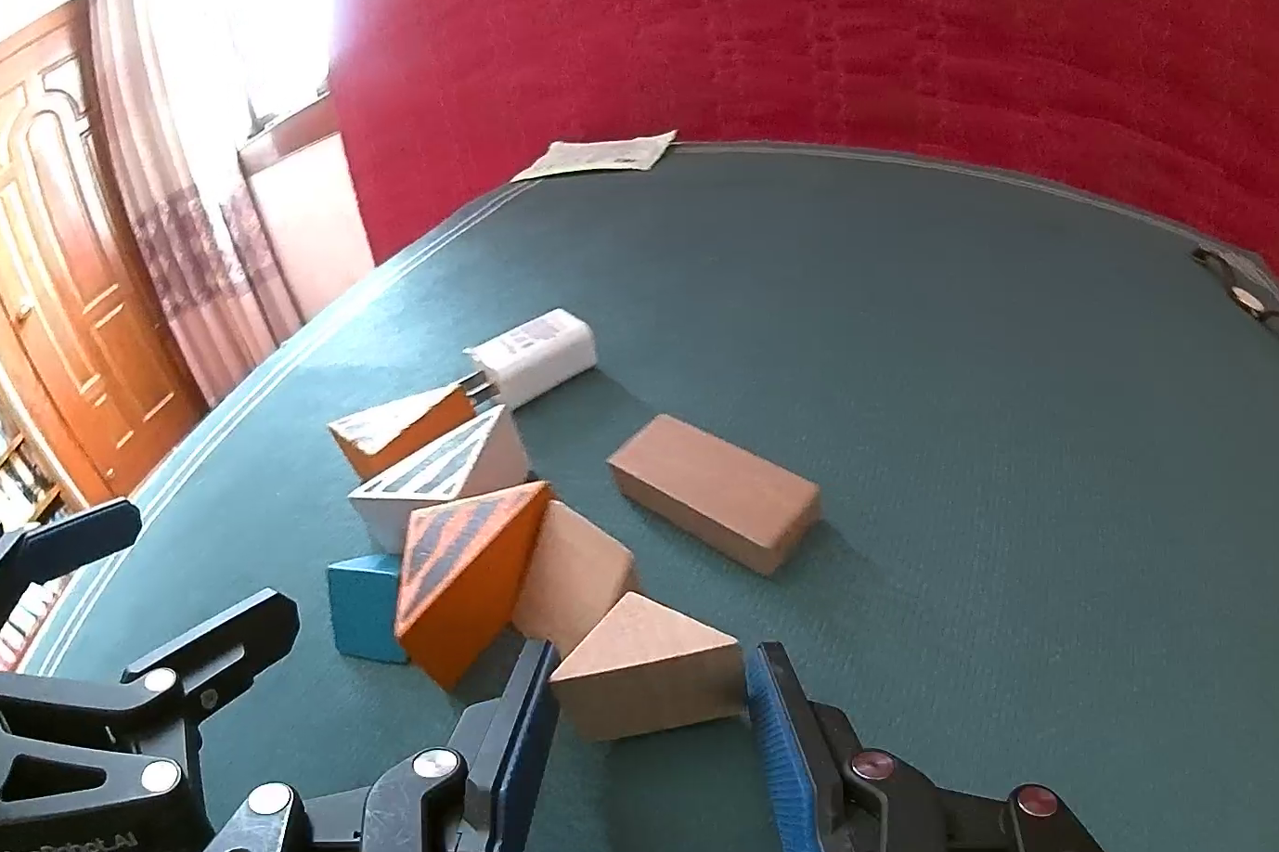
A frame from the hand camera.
Measured side to side, is the tan block near x=739, y=502 larger than 70 millimeters? Answer yes or no.
No.
Let me know the depth of the tan block near x=739, y=502.
155 millimeters.
